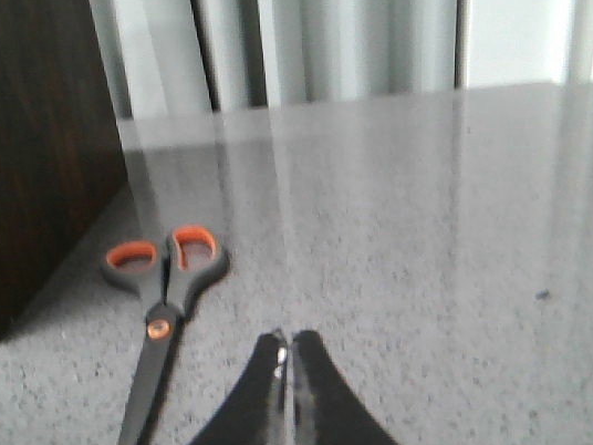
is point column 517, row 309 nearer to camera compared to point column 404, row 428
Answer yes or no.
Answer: No
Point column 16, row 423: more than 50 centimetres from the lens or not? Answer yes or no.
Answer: No
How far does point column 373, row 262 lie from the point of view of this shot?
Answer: About 33.6 centimetres.
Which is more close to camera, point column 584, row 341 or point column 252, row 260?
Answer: It's point column 584, row 341.
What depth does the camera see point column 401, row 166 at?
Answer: It's about 49.5 centimetres away.
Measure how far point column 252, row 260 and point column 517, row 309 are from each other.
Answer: About 16.0 centimetres, straight-line.
